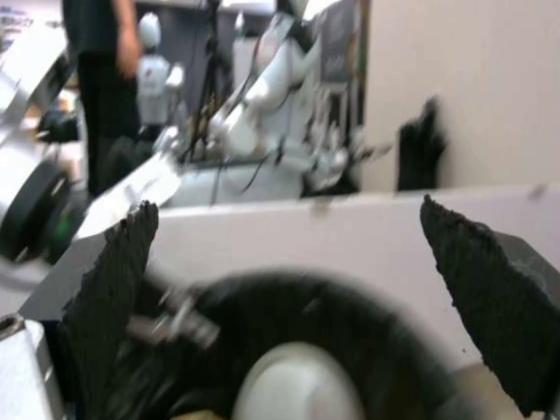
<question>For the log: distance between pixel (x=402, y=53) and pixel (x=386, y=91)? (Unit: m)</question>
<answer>~0.19 m.</answer>
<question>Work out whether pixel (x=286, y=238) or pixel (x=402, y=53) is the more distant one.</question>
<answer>Pixel (x=402, y=53).</answer>
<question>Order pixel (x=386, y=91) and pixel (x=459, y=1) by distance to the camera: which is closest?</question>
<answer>Pixel (x=459, y=1).</answer>
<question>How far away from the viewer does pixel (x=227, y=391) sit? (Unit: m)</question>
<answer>~0.29 m.</answer>
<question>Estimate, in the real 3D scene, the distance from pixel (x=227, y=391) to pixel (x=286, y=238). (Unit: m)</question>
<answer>~0.45 m.</answer>
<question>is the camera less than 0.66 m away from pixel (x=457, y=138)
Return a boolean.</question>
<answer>False</answer>
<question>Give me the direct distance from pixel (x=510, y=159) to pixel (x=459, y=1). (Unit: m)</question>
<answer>~0.54 m.</answer>
